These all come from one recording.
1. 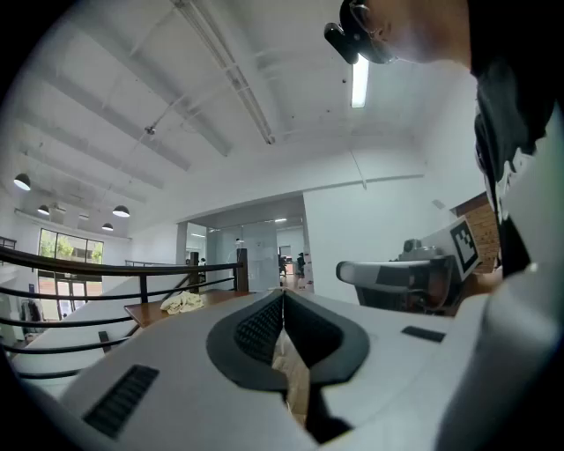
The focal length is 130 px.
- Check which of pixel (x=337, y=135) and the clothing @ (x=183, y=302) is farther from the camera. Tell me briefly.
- Pixel (x=337, y=135) sits farther back.
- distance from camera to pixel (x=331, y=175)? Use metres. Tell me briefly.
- Somewhere near 2.20 metres.
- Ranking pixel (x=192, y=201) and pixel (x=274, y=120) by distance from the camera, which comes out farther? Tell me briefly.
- Pixel (x=192, y=201) is further.
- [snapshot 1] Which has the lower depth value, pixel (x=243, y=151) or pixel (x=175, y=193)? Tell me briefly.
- Pixel (x=243, y=151) sits closer.
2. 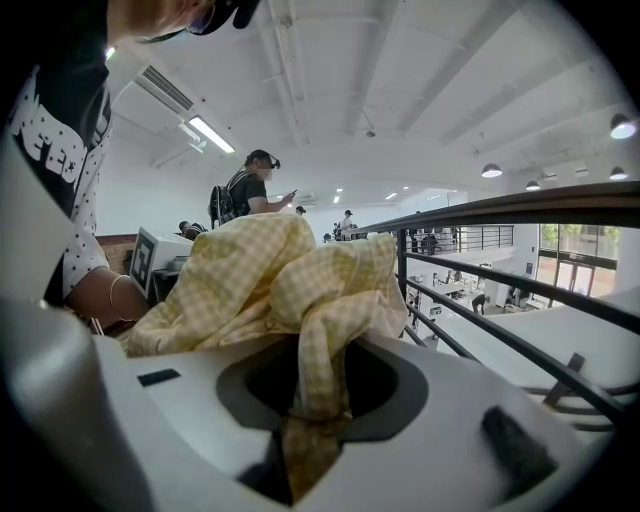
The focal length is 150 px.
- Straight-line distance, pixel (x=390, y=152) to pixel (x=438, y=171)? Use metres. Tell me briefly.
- 1.75 metres
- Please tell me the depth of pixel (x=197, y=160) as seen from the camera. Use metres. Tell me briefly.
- Around 2.85 metres.
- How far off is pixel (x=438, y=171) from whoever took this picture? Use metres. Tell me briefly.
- The depth is 3.74 metres.
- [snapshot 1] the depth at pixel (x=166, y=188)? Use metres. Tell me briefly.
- Maybe 3.74 metres.
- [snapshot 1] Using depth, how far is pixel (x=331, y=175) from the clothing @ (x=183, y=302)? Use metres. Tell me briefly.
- Straight line: 2.59 metres.
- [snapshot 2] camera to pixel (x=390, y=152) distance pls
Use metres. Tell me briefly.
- The depth is 3.66 metres.
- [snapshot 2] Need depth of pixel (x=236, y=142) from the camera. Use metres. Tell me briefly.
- Its depth is about 2.85 metres.
